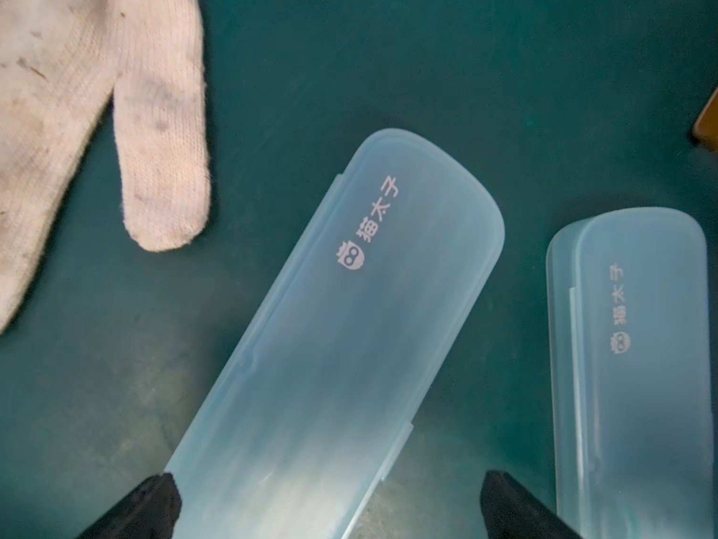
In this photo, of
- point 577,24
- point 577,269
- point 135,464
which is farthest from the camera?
point 577,24

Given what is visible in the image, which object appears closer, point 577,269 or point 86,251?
point 86,251

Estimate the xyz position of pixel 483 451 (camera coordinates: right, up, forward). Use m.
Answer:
(0.057, -0.079, 0.149)

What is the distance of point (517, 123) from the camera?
0.528 ft

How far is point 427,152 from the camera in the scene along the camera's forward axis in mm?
137

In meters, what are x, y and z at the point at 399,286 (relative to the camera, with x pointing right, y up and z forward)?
(0.016, -0.007, 0.131)

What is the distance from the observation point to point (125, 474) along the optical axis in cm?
11.5

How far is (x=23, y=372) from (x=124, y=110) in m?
0.101

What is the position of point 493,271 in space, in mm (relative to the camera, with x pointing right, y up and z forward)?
(62, -2, 154)

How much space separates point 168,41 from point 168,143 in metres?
0.037

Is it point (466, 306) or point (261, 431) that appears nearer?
point (261, 431)

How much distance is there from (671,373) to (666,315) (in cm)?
2.6

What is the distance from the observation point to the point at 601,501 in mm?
151

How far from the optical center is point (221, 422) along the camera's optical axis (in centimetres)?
11.4

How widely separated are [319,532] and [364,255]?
10.3 centimetres

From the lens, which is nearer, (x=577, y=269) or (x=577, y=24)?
(x=577, y=269)

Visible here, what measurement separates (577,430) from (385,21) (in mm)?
191

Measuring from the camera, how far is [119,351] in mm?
117

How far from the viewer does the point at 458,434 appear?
14.6 centimetres

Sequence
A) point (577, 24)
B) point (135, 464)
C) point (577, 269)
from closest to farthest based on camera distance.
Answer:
point (135, 464) → point (577, 269) → point (577, 24)

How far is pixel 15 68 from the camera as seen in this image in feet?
0.361

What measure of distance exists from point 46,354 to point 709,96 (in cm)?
32.9

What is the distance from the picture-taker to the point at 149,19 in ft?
0.391
